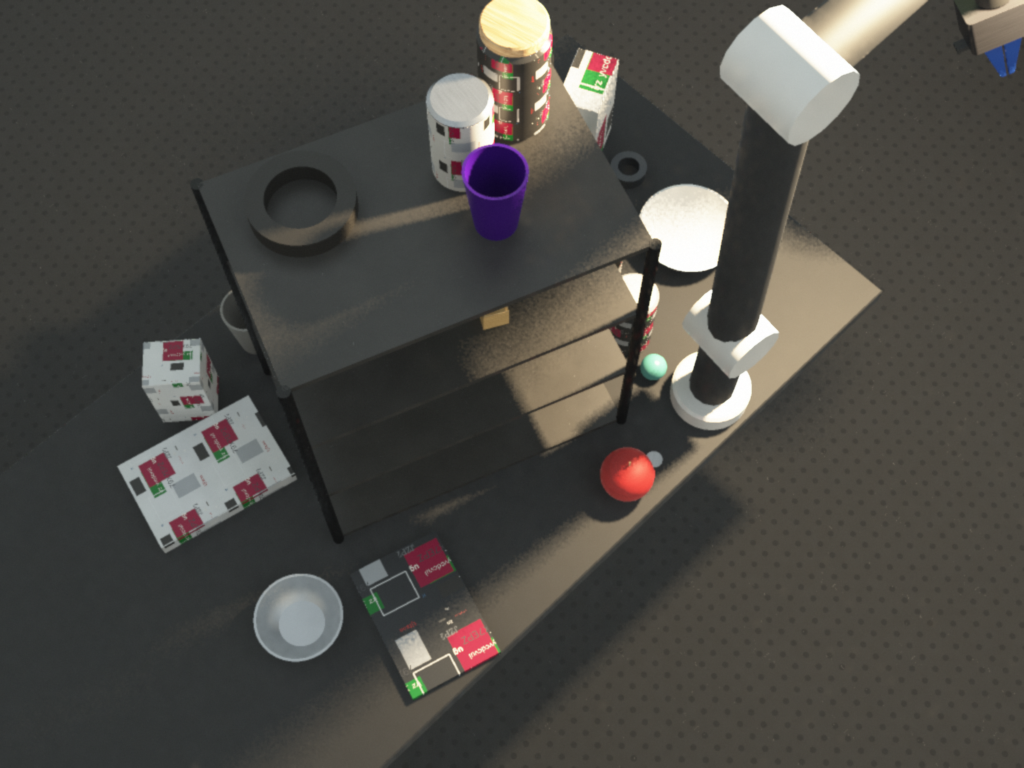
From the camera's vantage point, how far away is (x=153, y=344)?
1.704 m

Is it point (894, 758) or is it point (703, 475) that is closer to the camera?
point (894, 758)

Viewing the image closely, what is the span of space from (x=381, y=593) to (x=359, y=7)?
72.21 inches

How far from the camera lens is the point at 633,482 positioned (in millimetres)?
1688

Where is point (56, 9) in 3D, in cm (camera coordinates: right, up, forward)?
(-106.5, 87.6, 309.0)

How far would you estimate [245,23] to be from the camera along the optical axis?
10.084 ft

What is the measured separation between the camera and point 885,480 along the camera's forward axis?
2602 mm

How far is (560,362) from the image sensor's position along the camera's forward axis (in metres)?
1.647

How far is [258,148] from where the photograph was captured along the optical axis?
9.605 feet

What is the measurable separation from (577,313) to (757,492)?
3.925ft

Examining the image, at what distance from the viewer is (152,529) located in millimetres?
1699

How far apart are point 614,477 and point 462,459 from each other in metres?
0.208

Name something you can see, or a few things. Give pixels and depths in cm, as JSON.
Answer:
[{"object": "box", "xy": [180, 380], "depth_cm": 168.2}]

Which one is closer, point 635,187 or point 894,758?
point 635,187

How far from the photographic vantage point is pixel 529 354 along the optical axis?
148.3 centimetres

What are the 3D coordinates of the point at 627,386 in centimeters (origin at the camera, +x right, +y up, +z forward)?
(14.6, -0.3, 167.4)

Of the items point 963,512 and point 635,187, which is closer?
point 635,187

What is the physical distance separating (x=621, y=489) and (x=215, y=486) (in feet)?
1.733
